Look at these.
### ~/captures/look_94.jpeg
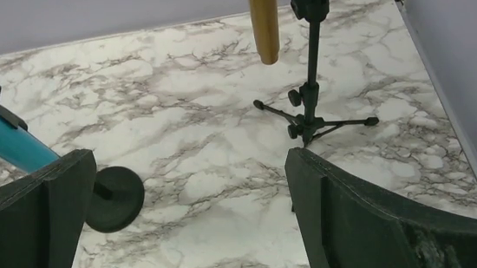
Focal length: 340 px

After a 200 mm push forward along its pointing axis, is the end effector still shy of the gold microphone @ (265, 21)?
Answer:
Yes.
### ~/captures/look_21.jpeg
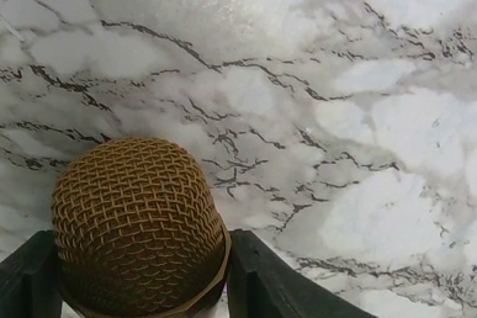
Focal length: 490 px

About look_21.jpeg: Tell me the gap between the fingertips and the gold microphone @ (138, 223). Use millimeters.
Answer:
36 mm.
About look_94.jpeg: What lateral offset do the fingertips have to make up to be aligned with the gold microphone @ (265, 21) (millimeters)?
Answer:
Right 82 mm.
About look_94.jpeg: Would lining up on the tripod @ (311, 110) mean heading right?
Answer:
Yes.
